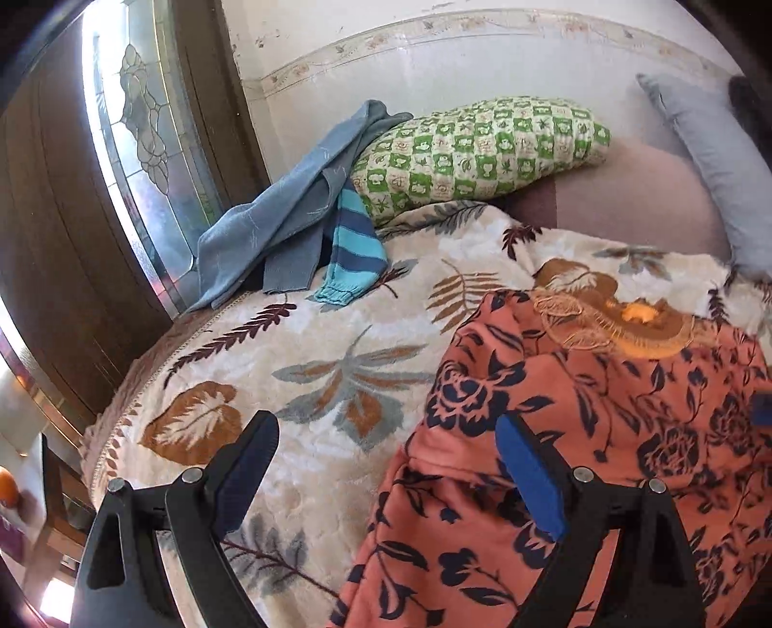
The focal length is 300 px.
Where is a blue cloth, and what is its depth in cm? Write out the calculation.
Position in the image: (357, 262)
Edge pixels: (333, 240), (385, 251)
Apparent size = sqrt((385 - 333)^2 + (251 - 240)^2) = 53 px
Physical size ≈ 8.8 cm
Depth = focal length * physical size / apparent size = 300 * 8.8 / 53 = 49.8 cm
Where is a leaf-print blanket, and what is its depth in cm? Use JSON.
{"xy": [347, 378], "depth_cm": 28.7}
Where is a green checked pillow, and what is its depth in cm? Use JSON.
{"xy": [481, 151], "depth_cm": 42.0}
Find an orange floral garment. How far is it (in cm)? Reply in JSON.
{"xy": [454, 550], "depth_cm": 14.3}
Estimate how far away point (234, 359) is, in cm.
34.6
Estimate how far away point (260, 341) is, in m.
0.369
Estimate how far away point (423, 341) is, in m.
0.314
